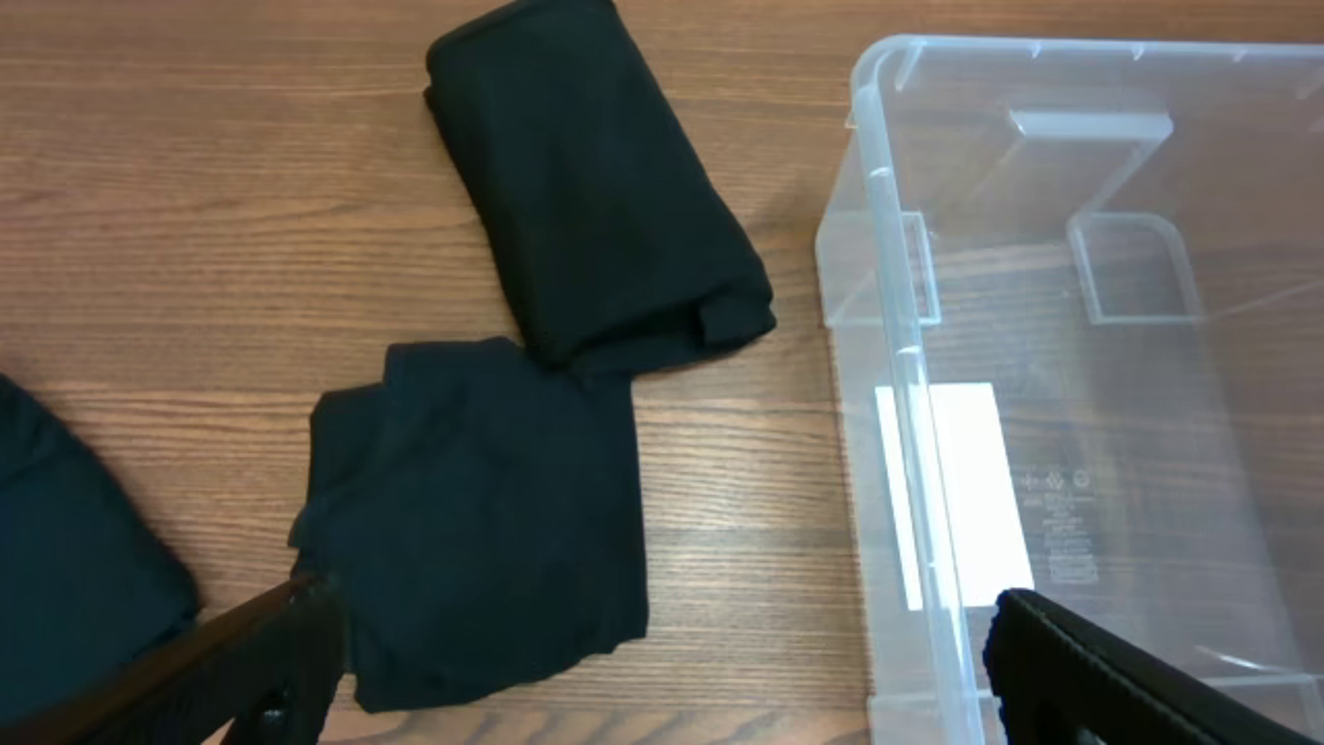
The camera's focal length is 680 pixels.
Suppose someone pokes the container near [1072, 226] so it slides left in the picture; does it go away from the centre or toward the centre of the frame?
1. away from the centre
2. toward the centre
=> 2
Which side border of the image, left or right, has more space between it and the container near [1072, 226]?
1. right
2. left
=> 2
